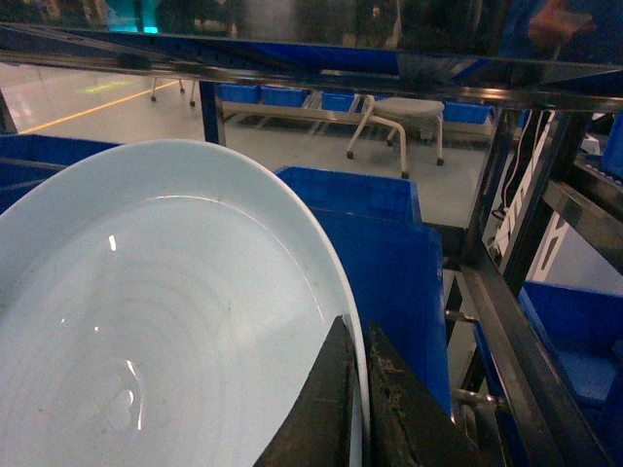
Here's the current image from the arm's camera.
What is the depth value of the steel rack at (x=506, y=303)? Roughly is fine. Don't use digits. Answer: seventy-one centimetres
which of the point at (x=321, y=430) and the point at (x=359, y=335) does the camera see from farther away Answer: the point at (x=359, y=335)
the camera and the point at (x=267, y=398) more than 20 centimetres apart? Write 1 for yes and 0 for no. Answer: 0
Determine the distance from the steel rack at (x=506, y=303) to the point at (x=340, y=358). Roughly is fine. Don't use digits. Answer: seventy-two centimetres
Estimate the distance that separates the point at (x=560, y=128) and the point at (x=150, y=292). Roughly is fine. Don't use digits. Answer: eighty-seven centimetres
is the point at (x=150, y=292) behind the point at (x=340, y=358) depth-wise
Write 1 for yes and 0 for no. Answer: 1
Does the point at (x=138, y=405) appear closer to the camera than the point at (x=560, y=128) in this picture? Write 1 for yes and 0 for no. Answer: 1
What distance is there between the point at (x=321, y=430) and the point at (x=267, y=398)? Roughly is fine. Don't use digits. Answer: five centimetres
